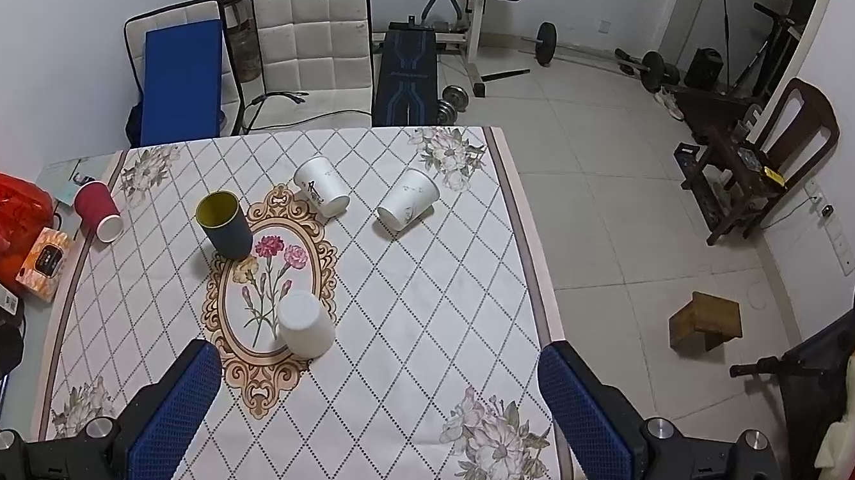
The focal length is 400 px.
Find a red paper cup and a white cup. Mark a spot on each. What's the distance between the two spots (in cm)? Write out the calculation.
Red paper cup: pixel (94, 203), depth ≈ 63.2 cm
White cup: pixel (414, 192), depth ≈ 64.2 cm
Difference across the image ≈ 61.8 cm
Depth difference = 64.2 - 63.2 = 1.0 cm
Straight-line distance = √(difference across the image² + depth difference²) = √(61.8² + 1.0²) = 61.8 cm
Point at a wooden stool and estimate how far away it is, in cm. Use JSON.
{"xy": [709, 312], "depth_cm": 107.0}
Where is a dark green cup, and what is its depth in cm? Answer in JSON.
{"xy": [219, 211], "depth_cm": 60.3}
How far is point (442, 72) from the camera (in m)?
2.241
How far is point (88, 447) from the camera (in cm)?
6.0
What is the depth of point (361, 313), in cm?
58.8
